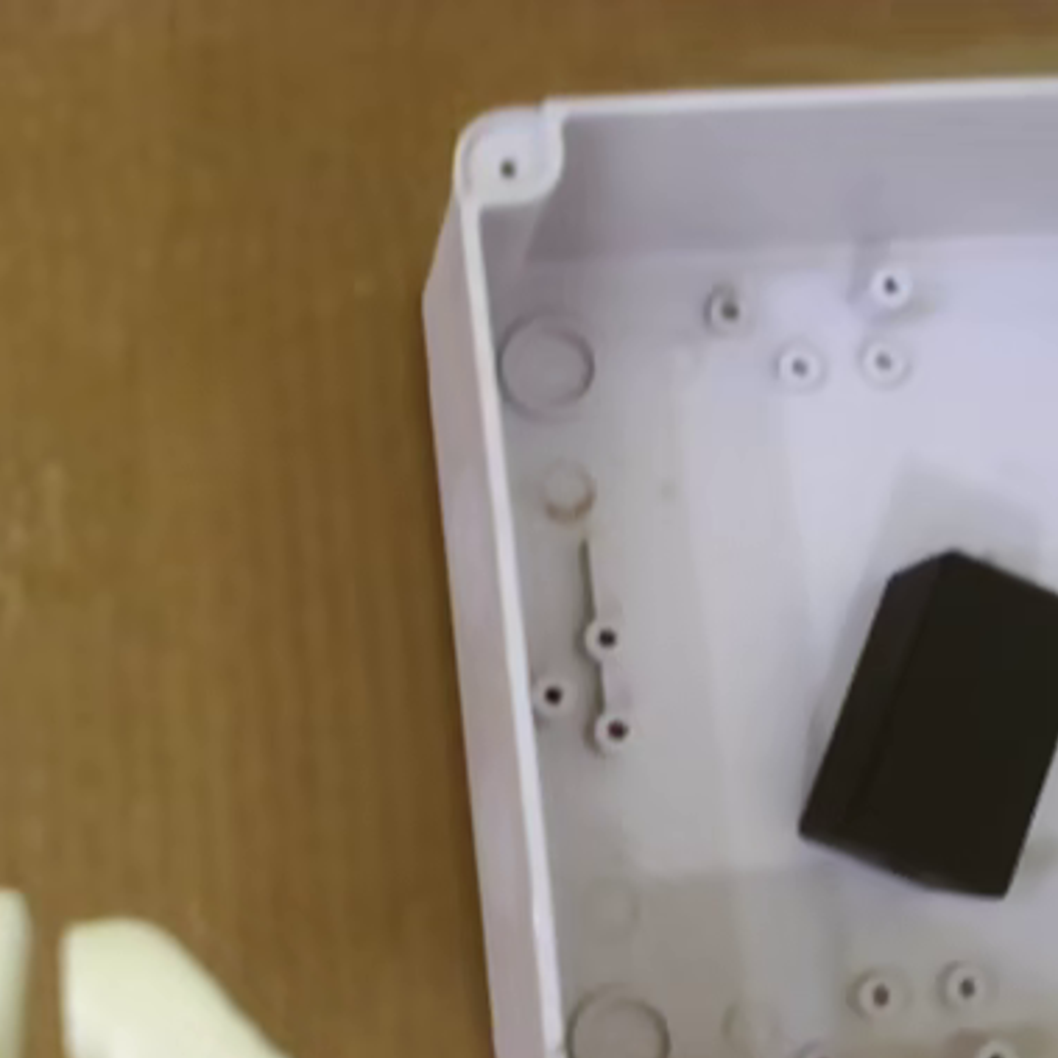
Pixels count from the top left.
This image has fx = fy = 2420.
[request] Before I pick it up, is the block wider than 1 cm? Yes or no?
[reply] yes
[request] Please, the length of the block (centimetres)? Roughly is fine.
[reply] Best guess, 4 cm.
